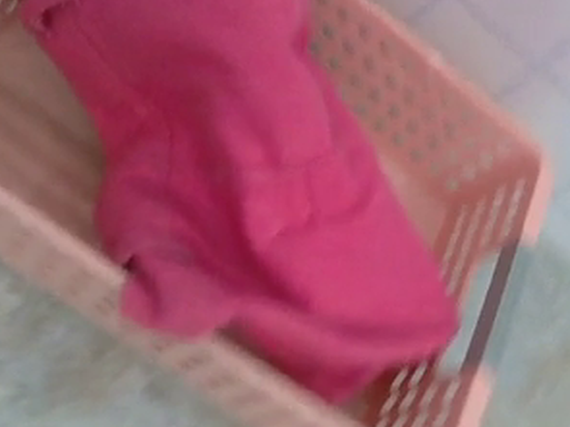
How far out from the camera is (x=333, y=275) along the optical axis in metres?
0.316

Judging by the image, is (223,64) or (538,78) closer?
(223,64)

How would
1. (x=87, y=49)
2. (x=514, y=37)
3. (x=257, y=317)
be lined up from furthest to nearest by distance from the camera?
(x=514, y=37) → (x=87, y=49) → (x=257, y=317)

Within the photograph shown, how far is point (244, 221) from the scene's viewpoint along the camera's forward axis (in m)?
0.305

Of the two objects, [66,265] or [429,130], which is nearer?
[66,265]

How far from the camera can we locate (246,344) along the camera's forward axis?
335 mm

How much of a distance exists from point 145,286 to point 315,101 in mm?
102

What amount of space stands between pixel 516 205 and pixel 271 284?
0.174 meters

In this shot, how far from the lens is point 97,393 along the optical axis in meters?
0.348

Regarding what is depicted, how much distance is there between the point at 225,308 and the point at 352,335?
0.067 m

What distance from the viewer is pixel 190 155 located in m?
0.326

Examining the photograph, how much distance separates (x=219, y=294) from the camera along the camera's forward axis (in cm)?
27.8

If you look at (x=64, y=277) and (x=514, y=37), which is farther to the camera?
(x=514, y=37)

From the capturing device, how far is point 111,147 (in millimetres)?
355

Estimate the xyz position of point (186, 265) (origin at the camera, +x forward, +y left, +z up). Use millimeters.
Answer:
(291, 37, -20)

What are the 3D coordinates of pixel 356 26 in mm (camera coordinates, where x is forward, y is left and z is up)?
(415, -39, 103)

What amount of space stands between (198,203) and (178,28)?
0.239ft

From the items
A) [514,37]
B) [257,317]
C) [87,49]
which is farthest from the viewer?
[514,37]

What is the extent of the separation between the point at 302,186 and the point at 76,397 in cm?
14.2

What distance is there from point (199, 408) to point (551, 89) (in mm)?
260

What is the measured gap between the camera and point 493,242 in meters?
0.410

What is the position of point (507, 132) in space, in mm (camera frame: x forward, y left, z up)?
(413, -122, 45)

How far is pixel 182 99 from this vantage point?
315 mm
